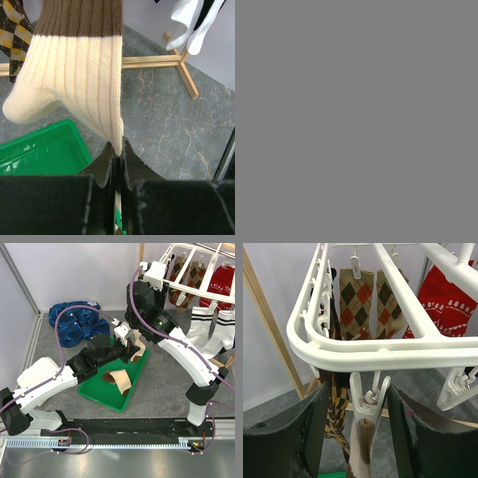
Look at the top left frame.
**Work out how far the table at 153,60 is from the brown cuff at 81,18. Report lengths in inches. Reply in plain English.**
The actual distance between the table at 153,60 and the brown cuff at 81,18 is close to 20.6 in.

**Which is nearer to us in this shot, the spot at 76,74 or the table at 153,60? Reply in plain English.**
Of the spot at 76,74 and the table at 153,60, the shallower in depth is the spot at 76,74.

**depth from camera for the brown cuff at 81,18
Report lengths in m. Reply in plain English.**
In this image, the depth of the brown cuff at 81,18 is roughly 0.092 m.

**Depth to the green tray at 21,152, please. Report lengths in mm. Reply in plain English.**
Along the camera's viewing axis, the green tray at 21,152 is 406 mm out.

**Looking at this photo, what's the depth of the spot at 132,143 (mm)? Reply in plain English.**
The distance from the camera to the spot at 132,143 is 476 mm.

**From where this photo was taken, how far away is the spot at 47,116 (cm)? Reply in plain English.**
The camera is separated from the spot at 47,116 by 47.5 cm.

